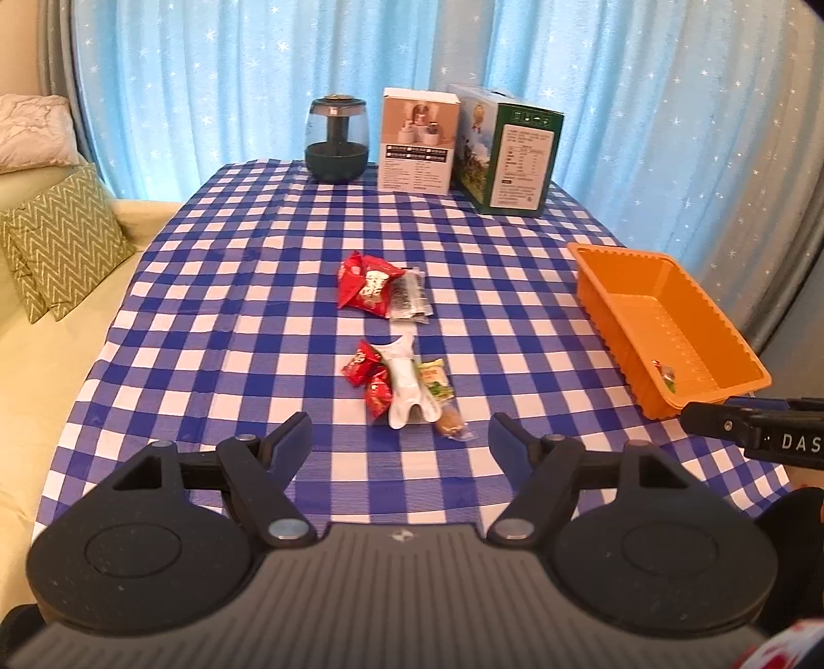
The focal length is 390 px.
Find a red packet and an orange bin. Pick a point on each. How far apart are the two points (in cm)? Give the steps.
Red packet: pixel (373, 298), depth: about 41.8 cm
Orange bin: pixel (650, 312), depth: about 48.2 cm
Gap across the image: about 39.9 cm
Depth gap = 48.2 - 41.8 = 6.4 cm
Total distance = sqrt(gap across the image^2 + depth gap^2) = sqrt(39.9^2 + 6.4^2) = 40.4 cm
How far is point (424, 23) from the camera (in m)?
0.740
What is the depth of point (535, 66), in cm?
70.2
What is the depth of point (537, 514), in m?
0.063
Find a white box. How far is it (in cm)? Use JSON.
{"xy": [418, 126], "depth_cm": 61.0}
